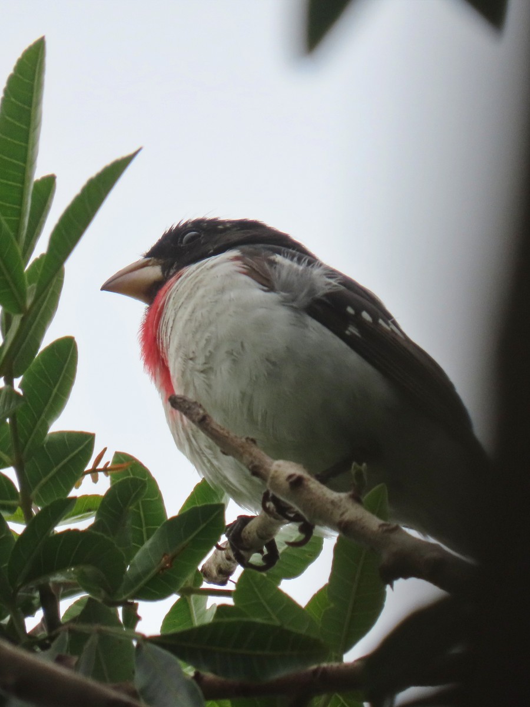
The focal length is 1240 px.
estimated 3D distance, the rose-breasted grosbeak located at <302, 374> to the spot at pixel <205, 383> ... 2.7 cm
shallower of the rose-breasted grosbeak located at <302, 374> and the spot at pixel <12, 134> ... the spot at pixel <12, 134>
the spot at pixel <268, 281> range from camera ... 33.6 cm
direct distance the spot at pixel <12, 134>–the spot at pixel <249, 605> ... 10.2 cm
